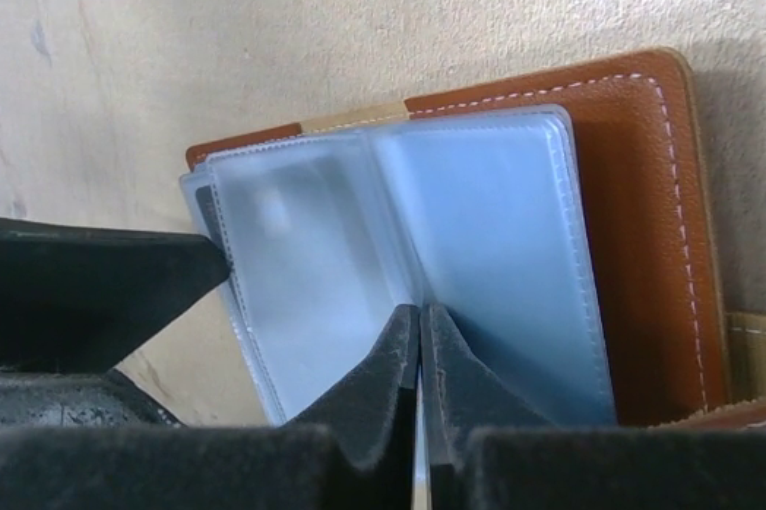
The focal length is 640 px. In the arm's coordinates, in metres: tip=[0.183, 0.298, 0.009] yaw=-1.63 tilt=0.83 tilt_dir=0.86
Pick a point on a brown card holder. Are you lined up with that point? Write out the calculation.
Brown card holder: pixel (715, 368)
Going straight down, the gripper lands at: (437, 307)
Error right in the picture ≈ 0.066 m
Error up in the picture ≈ 0.019 m (measured in the arm's xy plane; from this camera angle, the point appears below the landing spot)
Picture right, in the arm's axes = (cos(yaw), sin(yaw)) = (cos(-1.63), sin(-1.63)) = (-0.059, -0.998)
Picture up, in the arm's axes = (-sin(yaw), cos(yaw)) = (0.998, -0.059)
Move = error right · picture right + error up · picture up = 0.066 · (-0.059, -0.998) + 0.019 · (0.998, -0.059) = (0.015, -0.067) m
New position = tip + move = (0.183, 0.298) + (0.015, -0.067) = (0.198, 0.231) m
Length of the move = √(0.015² + (-0.067)²) = 0.069 m
Lined up (within 0.02 m)? 0.069 ≥ 0.02, so no
